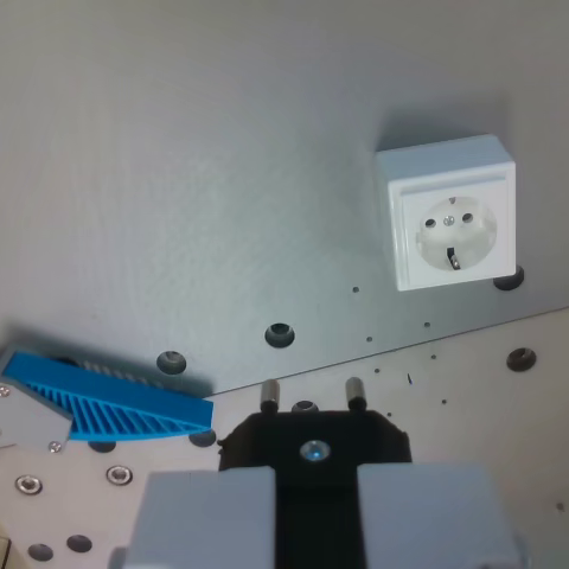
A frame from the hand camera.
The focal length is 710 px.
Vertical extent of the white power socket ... 1.9 inches.
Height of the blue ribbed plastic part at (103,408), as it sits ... 1.4 inches.
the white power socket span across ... 2.5 inches.
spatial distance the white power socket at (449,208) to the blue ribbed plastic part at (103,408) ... 8.9 inches.
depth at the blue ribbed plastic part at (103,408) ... 16.3 inches.
